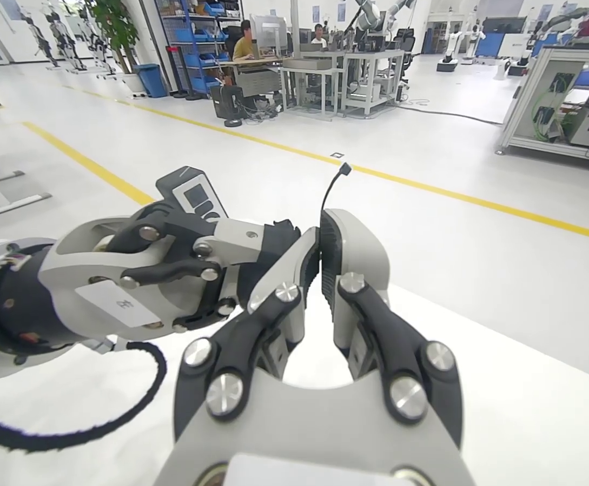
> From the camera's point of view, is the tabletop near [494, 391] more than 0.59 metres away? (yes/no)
no
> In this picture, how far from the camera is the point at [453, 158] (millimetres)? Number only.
2286
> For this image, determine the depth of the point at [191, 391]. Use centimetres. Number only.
7.0
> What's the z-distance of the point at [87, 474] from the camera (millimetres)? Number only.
301
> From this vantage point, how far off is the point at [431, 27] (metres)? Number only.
5.817
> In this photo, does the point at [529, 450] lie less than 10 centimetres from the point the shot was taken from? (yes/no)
no
